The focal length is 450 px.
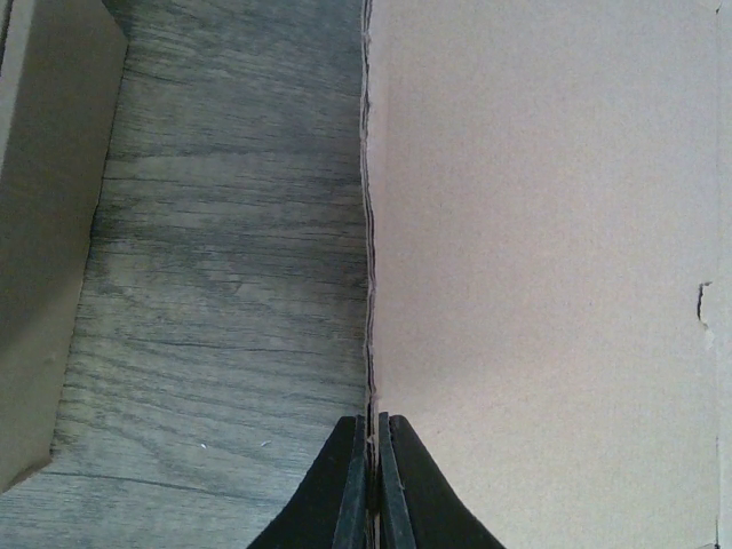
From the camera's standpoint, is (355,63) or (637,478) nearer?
(637,478)

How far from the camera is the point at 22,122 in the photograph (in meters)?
0.145

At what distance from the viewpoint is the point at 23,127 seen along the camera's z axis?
14.6cm

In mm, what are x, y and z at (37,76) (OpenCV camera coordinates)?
(-112, -68, 149)

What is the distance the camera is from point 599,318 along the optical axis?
0.555 feet

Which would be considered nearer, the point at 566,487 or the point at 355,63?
the point at 566,487

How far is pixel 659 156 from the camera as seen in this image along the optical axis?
176 mm

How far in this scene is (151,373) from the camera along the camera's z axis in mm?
187

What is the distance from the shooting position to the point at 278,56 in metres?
0.199

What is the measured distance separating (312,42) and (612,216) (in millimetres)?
148

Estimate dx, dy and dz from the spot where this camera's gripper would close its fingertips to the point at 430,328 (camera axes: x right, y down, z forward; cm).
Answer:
(2.1, -1.7, 6.7)

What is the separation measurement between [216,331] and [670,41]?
0.223 m

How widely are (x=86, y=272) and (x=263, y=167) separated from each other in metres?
0.087

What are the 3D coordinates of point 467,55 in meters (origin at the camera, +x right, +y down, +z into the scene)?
(0.036, -0.084, 0.168)

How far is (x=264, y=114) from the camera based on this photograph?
198 millimetres

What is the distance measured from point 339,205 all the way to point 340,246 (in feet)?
0.060

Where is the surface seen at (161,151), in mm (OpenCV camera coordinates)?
(-90, -55, 192)

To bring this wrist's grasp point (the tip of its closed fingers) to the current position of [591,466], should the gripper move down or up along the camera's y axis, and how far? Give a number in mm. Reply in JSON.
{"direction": "down", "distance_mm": 36}

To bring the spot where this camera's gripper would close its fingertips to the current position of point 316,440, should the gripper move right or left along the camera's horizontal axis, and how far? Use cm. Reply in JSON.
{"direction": "left", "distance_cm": 2.4}

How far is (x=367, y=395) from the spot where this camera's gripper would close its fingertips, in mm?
100

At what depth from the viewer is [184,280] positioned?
0.626 feet

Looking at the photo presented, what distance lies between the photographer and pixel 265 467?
19.0cm

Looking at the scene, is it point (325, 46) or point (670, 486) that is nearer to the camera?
point (670, 486)

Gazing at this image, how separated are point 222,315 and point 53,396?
7.3cm

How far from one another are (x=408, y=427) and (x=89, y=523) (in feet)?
0.569
